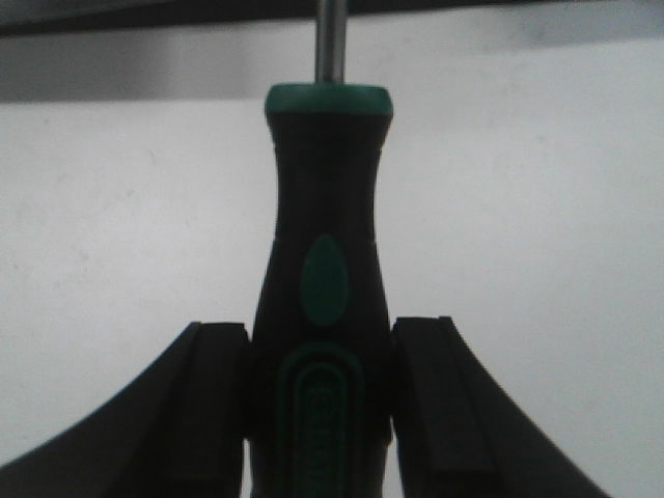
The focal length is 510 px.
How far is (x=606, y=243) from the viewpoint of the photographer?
46.1 cm

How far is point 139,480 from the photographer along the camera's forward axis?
0.066 m

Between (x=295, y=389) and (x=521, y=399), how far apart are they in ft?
1.177

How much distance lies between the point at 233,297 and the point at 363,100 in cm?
34.6

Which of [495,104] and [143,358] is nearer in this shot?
[143,358]

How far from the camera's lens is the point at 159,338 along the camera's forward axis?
40.5 centimetres

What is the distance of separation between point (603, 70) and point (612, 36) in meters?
0.053

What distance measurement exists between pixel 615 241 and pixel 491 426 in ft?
1.489

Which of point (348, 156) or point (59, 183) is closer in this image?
point (348, 156)

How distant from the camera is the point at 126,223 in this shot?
0.443 metres

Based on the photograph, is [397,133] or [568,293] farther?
[397,133]

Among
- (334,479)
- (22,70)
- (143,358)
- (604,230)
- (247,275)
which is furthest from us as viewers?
(22,70)

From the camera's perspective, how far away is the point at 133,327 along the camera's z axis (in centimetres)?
40.7

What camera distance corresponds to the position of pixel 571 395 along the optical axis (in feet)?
1.325

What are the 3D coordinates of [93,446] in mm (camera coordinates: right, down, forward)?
(-31, 30, 70)

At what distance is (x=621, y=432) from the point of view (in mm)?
395

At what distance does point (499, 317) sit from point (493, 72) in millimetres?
263

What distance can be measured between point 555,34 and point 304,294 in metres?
0.576

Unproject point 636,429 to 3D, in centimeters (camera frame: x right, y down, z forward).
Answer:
(24.1, 15.4, 39.6)

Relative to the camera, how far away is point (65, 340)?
0.399 m

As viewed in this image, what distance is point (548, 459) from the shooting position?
0.071 meters

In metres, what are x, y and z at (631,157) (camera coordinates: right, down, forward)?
(0.300, -0.069, 0.502)

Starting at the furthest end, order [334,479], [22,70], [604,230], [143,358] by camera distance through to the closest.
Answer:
[22,70] → [604,230] → [143,358] → [334,479]
